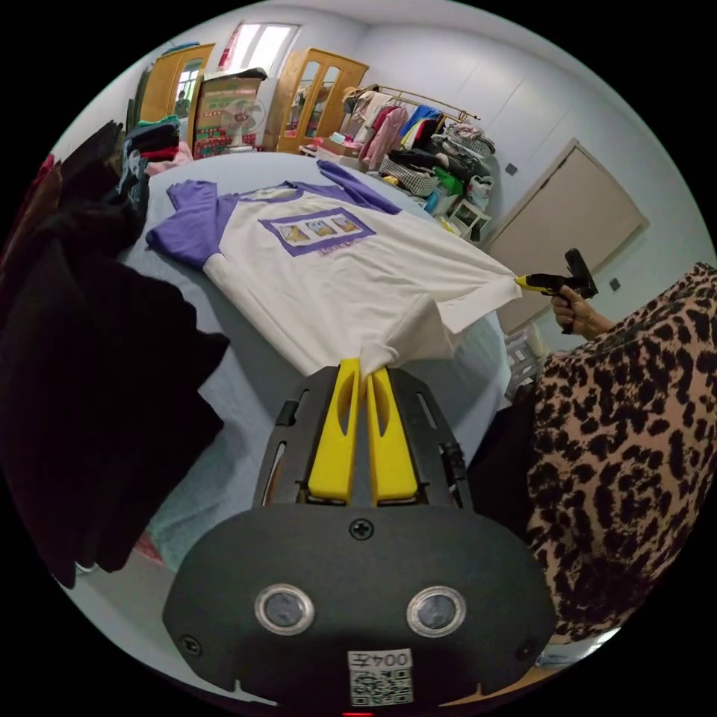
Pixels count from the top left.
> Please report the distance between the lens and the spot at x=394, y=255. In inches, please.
16.7 inches
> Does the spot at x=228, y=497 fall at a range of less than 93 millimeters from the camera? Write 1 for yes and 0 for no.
0
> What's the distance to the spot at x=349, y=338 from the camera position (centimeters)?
28.6 centimeters
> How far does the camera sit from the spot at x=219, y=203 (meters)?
0.319 meters
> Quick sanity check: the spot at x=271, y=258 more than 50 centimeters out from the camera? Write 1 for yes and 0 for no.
0
